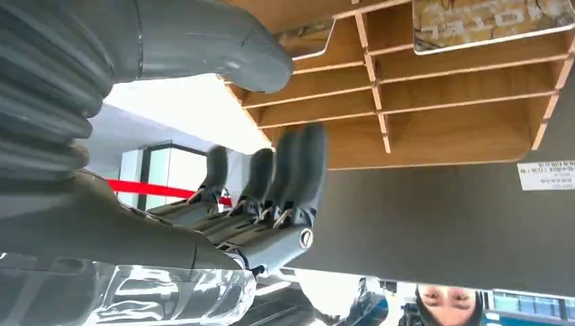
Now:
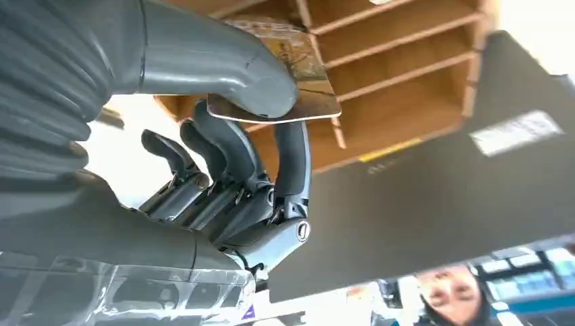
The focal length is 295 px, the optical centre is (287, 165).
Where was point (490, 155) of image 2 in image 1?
[529, 190]
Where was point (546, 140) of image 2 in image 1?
out of view
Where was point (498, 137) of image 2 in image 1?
[545, 176]
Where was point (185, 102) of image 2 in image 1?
hidden
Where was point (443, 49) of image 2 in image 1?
[515, 81]
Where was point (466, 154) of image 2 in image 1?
[504, 183]
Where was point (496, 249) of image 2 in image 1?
[500, 286]
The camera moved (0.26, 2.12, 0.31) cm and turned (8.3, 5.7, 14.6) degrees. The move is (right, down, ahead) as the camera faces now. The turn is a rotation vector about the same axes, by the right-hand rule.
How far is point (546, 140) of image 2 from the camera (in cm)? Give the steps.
Same point in image 1: out of view, so can't triangulate
Depth by eye ≈ 27.3 cm
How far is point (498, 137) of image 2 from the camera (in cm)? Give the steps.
Same point in image 1: (545, 176)
Lens distortion: small
With the camera's turn undone = (545, 176) rotated by (-8.3, -5.7, -14.6) degrees = (498, 159)
Parallax in y = 159 − 137 = 22 px
Pixels from centre = 159 − 165 = -6 px
Depth = (focal length × move down − pixels from centre × move ahead) ÷ parallax = (295 × 2.12 − (-6) × 0.31) ÷ 22 = (625.4 − (-1.86)) ÷ 22 = 627.26 ÷ 22 = 28.5 cm
